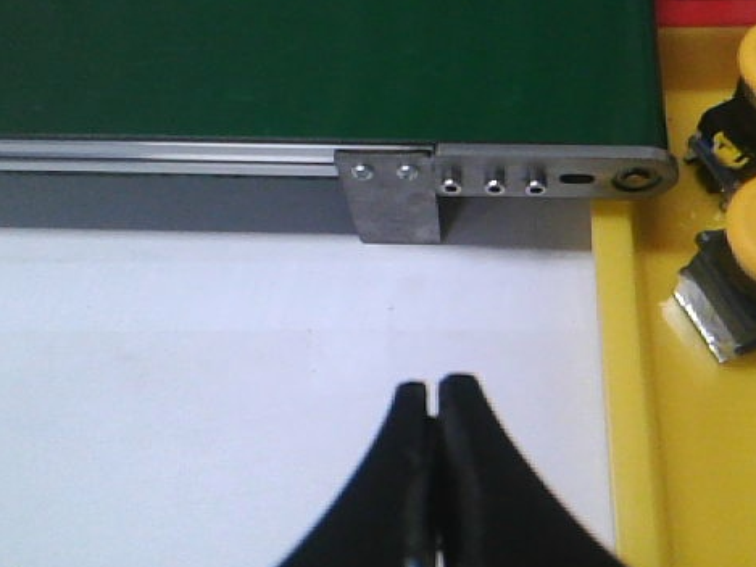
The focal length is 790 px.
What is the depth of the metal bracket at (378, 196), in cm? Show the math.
Real span: about 3.3 cm
Edges: (347, 196), (436, 196)
Span in pixels = 436 - 347 = 89 px
Distance from the camera = focal length * real span / span in pixels = 790 * 3.3 / 89 = 29.3 cm
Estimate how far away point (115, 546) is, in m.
0.280
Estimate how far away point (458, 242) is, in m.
0.327
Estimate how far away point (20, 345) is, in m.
0.316
